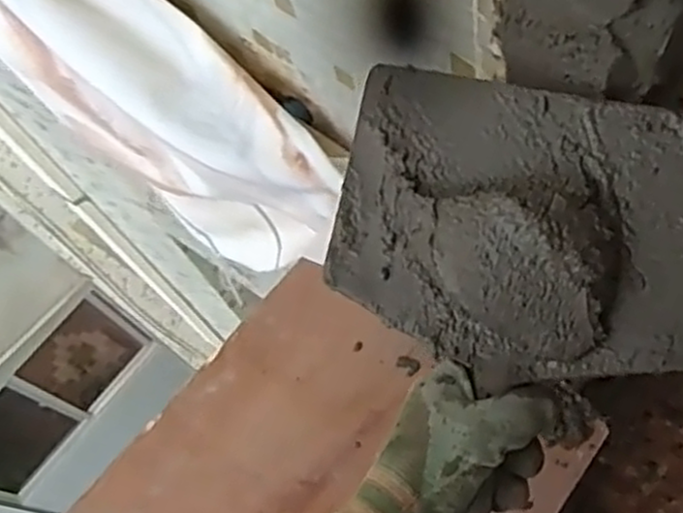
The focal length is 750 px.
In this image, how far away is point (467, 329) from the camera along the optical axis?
45.9 cm

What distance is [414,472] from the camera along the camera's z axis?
407 millimetres

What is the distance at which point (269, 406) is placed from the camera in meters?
0.929

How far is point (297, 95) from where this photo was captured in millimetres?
832

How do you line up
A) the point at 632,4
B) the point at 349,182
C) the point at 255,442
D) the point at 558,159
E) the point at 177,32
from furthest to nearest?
1. the point at 255,442
2. the point at 177,32
3. the point at 349,182
4. the point at 558,159
5. the point at 632,4

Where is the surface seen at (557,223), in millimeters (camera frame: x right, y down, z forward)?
(123, -20, 417)

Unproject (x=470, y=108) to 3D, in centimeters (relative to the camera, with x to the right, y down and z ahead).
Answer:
(8.3, -9.4, 48.1)

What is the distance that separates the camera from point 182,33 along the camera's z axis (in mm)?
789

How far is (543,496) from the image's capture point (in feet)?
2.891

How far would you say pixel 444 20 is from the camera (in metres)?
0.540

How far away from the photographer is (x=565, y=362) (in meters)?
0.431

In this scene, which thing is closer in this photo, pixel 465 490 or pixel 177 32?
pixel 465 490

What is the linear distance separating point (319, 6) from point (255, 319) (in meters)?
0.425

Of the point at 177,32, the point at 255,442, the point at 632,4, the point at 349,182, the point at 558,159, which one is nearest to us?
the point at 632,4

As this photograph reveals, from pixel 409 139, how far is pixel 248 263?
0.648 meters

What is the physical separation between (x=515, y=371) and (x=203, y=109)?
0.473m

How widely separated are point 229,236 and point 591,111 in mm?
717

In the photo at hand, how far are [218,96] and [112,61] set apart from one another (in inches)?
4.06

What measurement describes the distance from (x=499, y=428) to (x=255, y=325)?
58.2 centimetres

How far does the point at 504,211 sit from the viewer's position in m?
0.428

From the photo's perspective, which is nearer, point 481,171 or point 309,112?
point 481,171

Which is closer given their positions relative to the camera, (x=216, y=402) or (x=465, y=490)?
(x=465, y=490)

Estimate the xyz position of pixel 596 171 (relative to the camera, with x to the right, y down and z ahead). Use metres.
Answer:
(0.155, -0.053, 0.445)
